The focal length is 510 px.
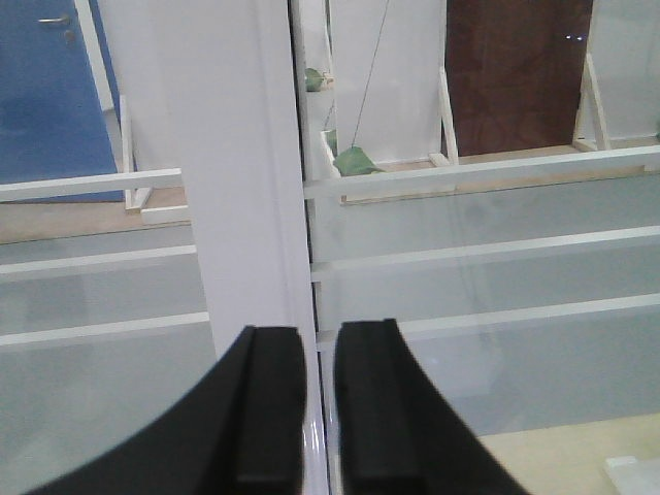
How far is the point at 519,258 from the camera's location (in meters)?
0.401

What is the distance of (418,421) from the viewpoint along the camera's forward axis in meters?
0.079

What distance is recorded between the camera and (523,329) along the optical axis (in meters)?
0.434

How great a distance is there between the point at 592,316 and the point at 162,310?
35.3 cm

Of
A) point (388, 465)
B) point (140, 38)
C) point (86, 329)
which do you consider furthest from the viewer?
point (86, 329)

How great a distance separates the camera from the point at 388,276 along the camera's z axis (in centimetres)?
39.2

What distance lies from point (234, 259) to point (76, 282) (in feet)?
0.503

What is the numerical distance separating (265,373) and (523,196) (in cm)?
32.8

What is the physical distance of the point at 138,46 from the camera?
0.338m

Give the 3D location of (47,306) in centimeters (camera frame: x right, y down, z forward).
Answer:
(-22.7, 6.7, 42.8)

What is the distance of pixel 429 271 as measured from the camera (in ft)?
1.295

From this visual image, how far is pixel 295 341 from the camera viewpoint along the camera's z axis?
4.20 inches

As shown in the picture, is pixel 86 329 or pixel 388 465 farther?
pixel 86 329

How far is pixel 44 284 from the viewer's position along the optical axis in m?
0.438

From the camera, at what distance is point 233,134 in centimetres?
34.0

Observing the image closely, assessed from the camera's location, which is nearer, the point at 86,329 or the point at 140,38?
the point at 140,38

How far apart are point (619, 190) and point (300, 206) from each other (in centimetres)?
23.7

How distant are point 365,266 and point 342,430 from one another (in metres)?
0.303

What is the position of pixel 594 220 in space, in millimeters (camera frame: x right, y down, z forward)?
(208, -5, 393)

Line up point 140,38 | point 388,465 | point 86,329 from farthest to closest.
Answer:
point 86,329, point 140,38, point 388,465

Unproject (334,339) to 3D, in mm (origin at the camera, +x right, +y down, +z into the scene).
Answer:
(11, 93, 417)
